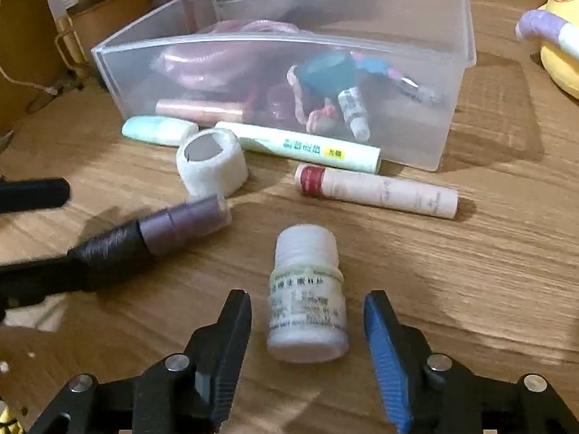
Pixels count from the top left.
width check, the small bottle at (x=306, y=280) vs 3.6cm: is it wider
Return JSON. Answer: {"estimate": false}
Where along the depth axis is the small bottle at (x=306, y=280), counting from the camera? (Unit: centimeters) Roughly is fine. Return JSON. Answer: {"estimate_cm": 11}
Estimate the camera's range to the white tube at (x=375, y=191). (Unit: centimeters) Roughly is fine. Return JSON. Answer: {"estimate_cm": 16}
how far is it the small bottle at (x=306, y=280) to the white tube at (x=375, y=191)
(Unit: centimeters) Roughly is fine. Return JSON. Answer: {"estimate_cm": 7}
